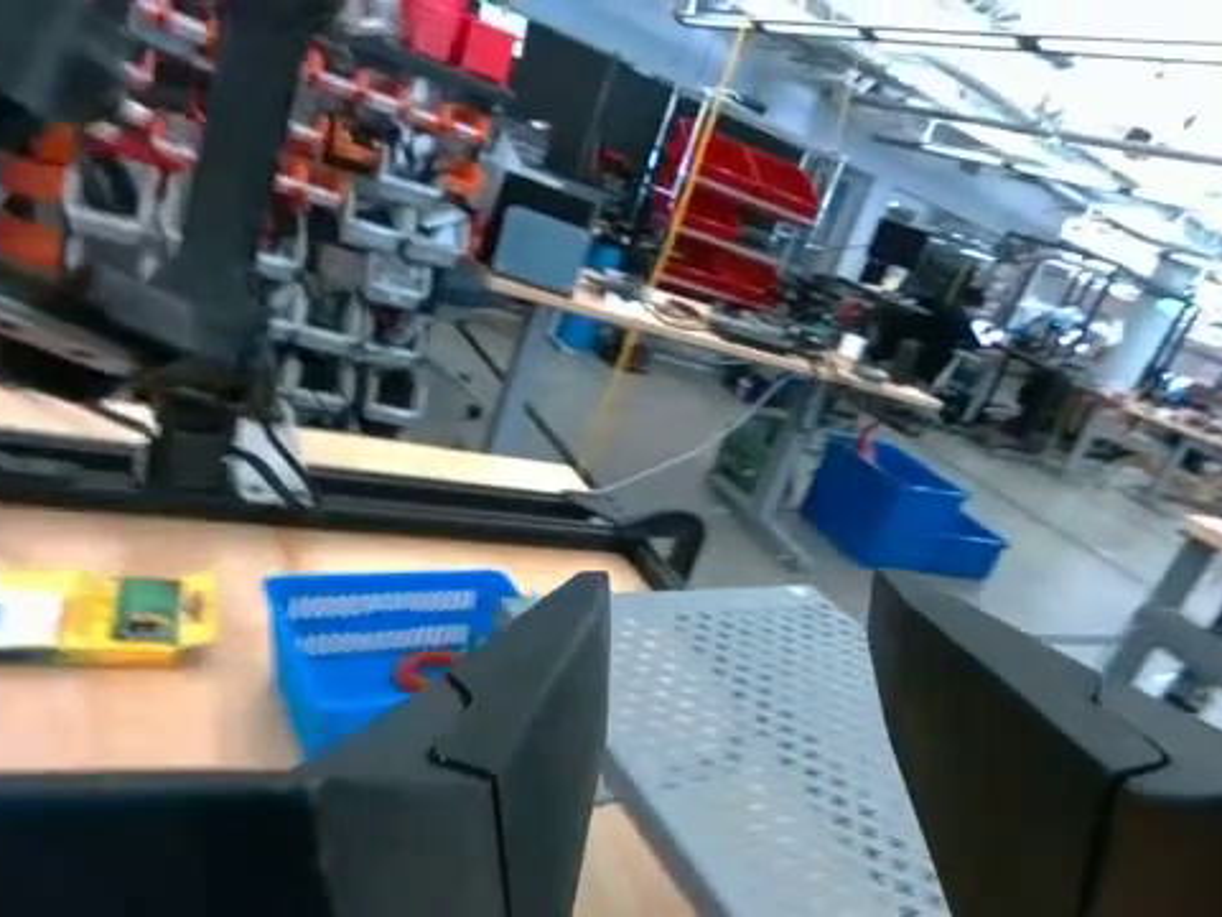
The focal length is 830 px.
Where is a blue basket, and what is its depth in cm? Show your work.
Pixel: (884, 505)
Edges: (820, 465), (926, 536)
Size in the image = √((926 - 820)² + (536 - 465)²) = 128 px
True size ≈ 51.2 cm
Depth = focal length × true size / size in the image = 830 × 51.2 / 128 = 332.0 cm
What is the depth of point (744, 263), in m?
4.12
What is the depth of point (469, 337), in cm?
369.1
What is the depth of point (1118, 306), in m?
4.86
